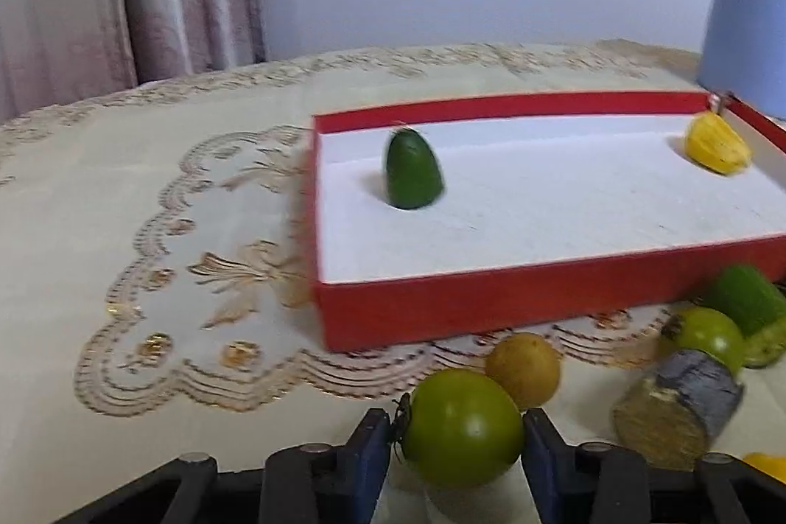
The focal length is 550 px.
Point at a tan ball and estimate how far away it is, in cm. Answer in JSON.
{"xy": [523, 368], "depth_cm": 19.0}
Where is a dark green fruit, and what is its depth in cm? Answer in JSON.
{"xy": [412, 169], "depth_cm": 29.1}
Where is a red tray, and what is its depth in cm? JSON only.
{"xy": [497, 294], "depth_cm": 21.4}
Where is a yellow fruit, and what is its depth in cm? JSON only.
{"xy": [718, 147], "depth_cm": 34.2}
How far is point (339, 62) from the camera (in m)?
0.557
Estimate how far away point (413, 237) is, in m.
0.281
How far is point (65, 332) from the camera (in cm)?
22.5
